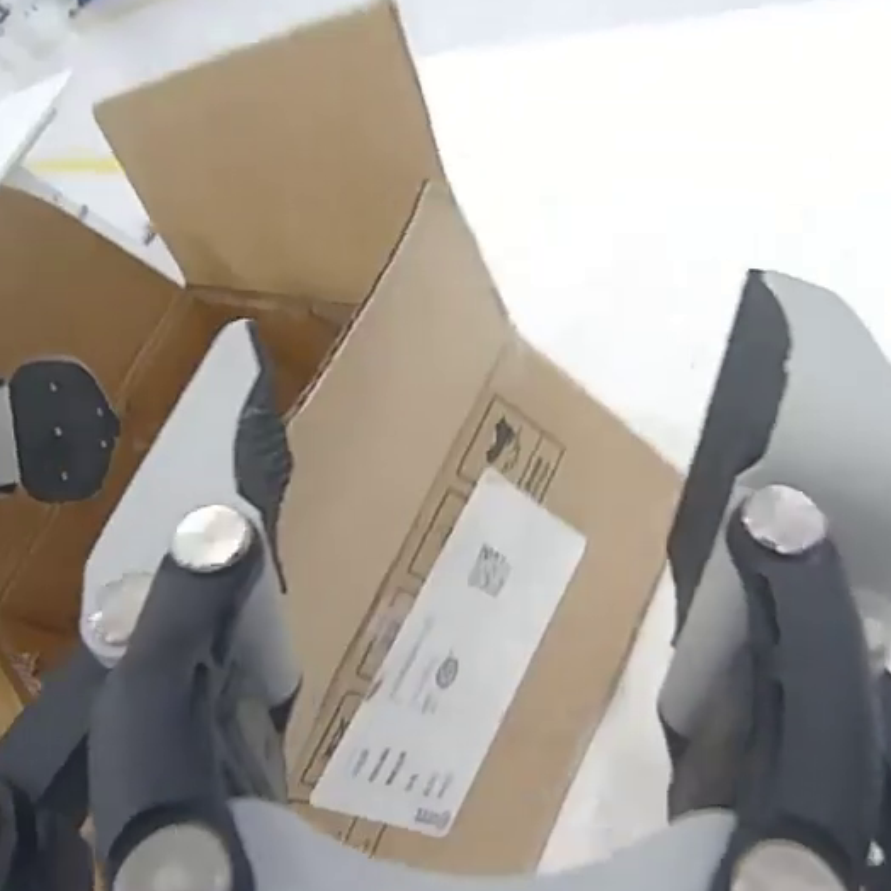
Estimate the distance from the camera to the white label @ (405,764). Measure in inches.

10.6 inches

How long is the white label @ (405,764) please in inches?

4.6 inches

